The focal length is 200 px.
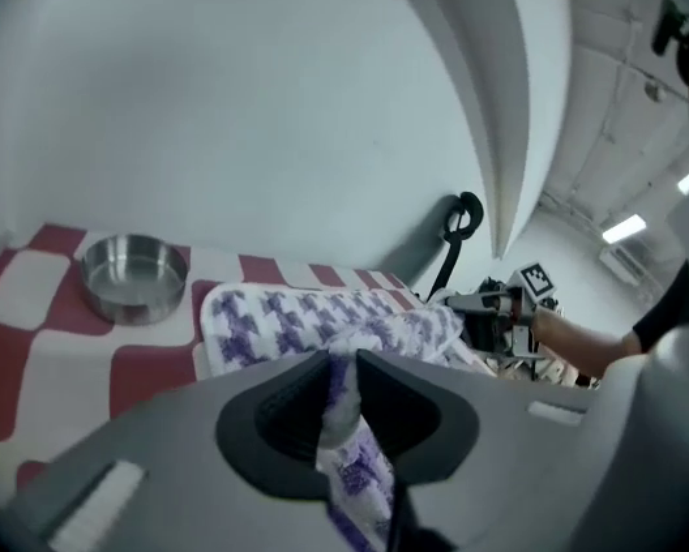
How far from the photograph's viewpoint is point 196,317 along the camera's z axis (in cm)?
16.1

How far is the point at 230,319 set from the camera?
0.185 metres

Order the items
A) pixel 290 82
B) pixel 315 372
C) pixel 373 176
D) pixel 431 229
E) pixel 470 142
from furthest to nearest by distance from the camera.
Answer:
pixel 431 229
pixel 470 142
pixel 373 176
pixel 290 82
pixel 315 372

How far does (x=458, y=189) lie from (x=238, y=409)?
865mm

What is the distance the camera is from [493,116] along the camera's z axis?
477 mm

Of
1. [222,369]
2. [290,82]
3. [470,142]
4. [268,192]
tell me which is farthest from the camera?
[470,142]

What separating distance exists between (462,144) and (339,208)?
497 mm

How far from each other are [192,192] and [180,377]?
24.1cm

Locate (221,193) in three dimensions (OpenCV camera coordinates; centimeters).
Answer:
(-18.6, -12.0, 24.9)

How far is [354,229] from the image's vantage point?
47.7cm

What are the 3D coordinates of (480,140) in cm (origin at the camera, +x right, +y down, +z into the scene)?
(51.7, -49.2, 54.5)

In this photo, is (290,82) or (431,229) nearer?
(290,82)

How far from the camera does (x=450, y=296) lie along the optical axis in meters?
0.305

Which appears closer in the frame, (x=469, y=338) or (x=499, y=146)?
(x=469, y=338)

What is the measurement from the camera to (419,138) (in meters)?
0.397

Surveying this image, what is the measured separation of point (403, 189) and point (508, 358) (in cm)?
44.7

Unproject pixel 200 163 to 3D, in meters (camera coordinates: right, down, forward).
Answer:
(-0.196, -0.147, 0.202)

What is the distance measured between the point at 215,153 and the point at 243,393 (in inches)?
11.32

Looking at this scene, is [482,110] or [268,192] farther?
[482,110]

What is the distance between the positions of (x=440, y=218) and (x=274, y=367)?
2.622 ft

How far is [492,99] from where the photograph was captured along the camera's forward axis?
15.92 inches

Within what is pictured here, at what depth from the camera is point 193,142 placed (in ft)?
0.591

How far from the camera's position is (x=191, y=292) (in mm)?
178
